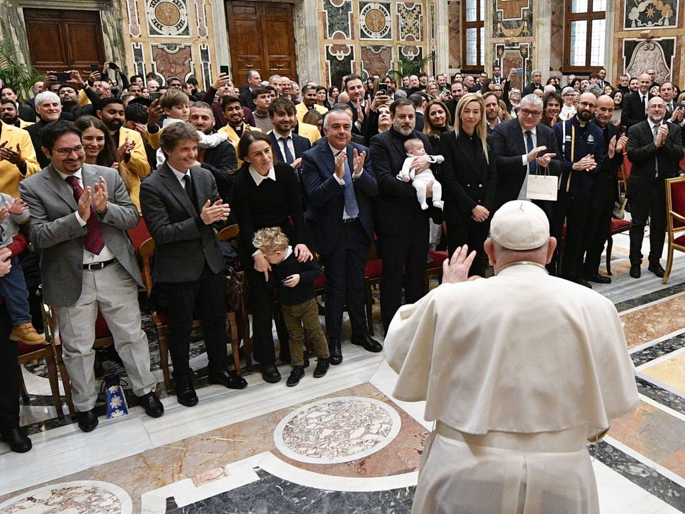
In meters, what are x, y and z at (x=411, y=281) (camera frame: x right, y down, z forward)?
(0.56, 0.20, 5.09)

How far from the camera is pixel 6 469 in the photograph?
353 centimetres

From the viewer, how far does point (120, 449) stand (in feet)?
12.0

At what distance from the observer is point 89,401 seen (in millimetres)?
3885

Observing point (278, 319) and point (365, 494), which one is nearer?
point (365, 494)

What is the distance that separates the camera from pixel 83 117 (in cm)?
392

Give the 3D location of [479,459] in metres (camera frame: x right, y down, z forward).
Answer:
(0.39, 0.57, 1.79)

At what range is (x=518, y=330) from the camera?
5.64 ft

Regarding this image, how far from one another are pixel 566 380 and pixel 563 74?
605 inches

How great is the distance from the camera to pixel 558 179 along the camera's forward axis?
535 cm

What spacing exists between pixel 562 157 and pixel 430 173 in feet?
6.03

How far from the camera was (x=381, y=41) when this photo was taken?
17.3 metres

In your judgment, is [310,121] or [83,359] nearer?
[83,359]

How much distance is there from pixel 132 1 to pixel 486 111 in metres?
10.8

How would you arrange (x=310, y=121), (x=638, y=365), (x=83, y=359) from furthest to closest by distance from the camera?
1. (x=310, y=121)
2. (x=638, y=365)
3. (x=83, y=359)

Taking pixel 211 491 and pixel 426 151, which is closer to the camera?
pixel 211 491

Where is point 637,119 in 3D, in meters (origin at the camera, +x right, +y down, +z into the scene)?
(4.70, -2.19, 10.00)

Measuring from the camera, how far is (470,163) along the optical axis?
505cm

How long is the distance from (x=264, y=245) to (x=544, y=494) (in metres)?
2.70

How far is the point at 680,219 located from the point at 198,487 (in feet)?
16.5

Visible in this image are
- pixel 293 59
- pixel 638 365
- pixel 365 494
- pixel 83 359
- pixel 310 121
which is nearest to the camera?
pixel 365 494

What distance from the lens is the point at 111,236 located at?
3.79 m

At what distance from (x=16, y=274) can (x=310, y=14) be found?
14.2 meters
